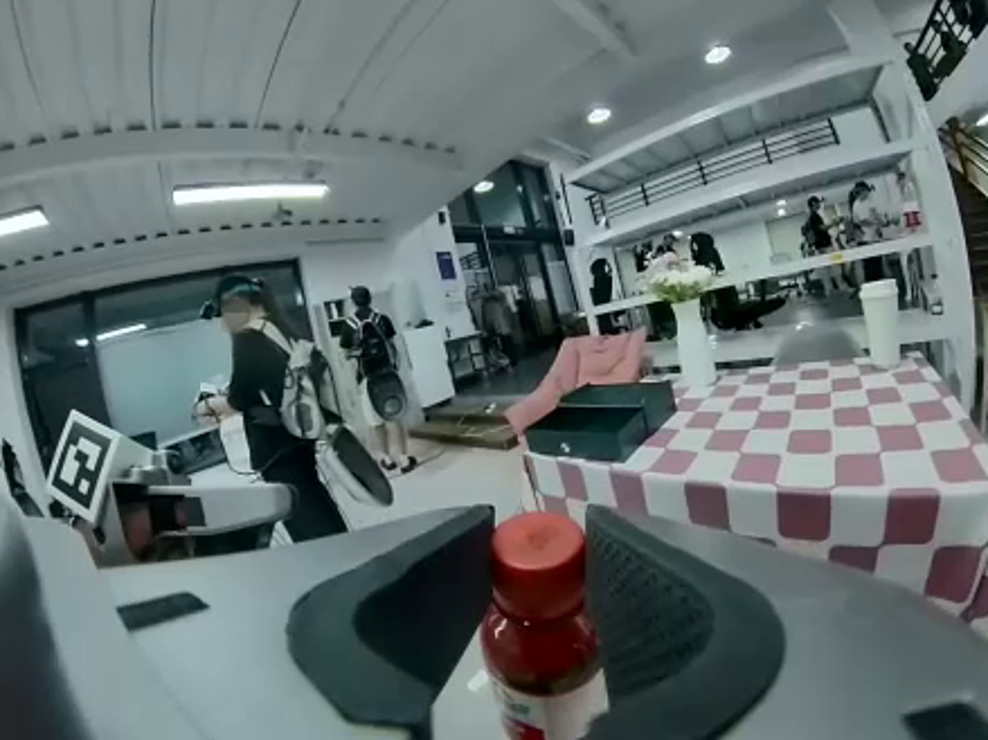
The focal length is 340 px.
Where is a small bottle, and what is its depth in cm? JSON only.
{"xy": [523, 657], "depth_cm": 9.0}
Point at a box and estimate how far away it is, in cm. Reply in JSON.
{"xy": [622, 437], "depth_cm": 58.3}
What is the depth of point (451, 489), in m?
2.460
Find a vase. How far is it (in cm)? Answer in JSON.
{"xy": [694, 343], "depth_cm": 87.7}
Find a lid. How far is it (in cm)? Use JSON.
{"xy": [543, 590], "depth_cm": 8.8}
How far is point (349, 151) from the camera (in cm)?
236.9
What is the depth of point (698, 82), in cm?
536.8
